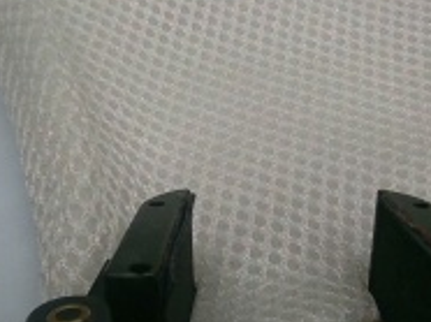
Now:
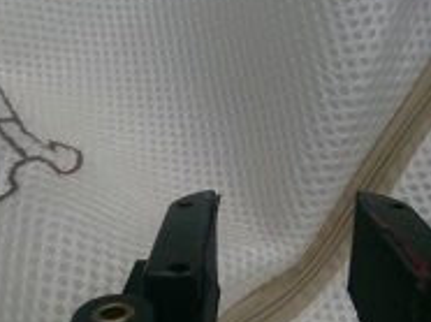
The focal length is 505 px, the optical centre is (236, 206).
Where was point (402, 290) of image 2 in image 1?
on the gripper
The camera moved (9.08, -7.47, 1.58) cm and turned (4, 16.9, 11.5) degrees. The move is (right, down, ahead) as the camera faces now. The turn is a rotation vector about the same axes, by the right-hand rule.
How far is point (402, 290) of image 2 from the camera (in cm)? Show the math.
In image 1: it moves with the camera, so can't triangulate
Depth ≈ 7.8 cm
